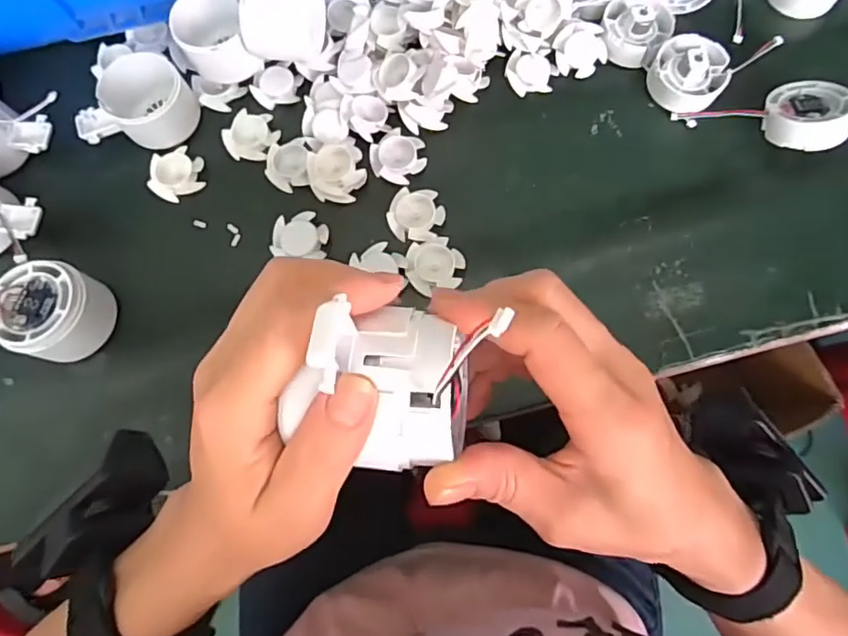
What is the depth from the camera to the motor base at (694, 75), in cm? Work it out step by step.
Edges: (646, 75), (732, 75)
True size across the view ≈ 6.5 cm
Size in pixels = 732 - 646 = 86 px
Focal length ≈ 560 px
Distance from the camera = focal length × true size / size in pixels = 560 × 6.5 / 86 = 42.3 cm
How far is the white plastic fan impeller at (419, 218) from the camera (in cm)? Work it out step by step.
Edges: (386, 215), (445, 215)
True size across the view ≈ 4.4 cm
Size in pixels = 445 - 386 = 59 px
Distance from the camera = focal length × true size / size in pixels = 560 × 4.4 / 59 = 41.8 cm
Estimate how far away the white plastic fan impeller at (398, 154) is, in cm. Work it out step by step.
Edges: (369, 158), (426, 159)
True size across the view ≈ 4.4 cm
Size in pixels = √((426 - 369)² + (159 - 158)²) = 57 px
Distance from the camera = focal length × true size / size in pixels = 560 × 4.4 / 57 = 43.2 cm
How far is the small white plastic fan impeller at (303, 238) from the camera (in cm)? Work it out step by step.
Edges: (271, 235), (329, 235)
True size across the view ≈ 4.2 cm
Size in pixels = 329 - 271 = 58 px
Distance from the camera = focal length × true size / size in pixels = 560 × 4.2 / 58 = 40.6 cm
